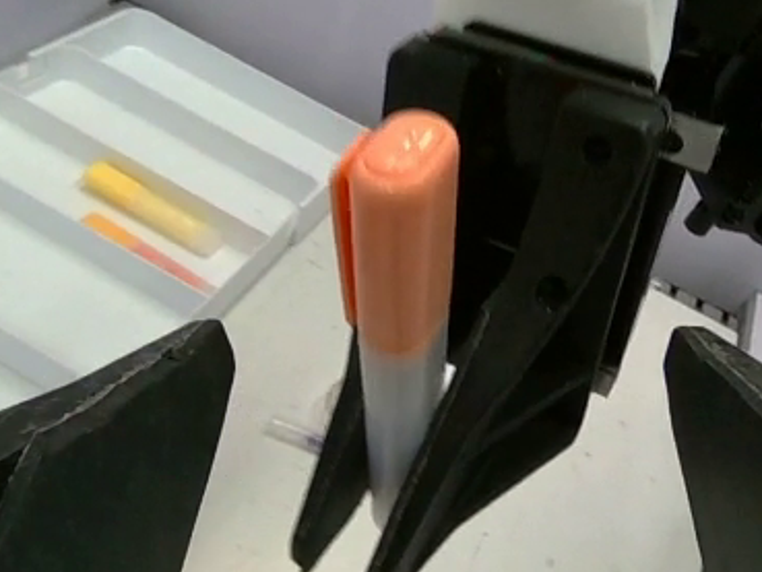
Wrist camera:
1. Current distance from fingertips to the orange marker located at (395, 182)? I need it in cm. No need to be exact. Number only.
4
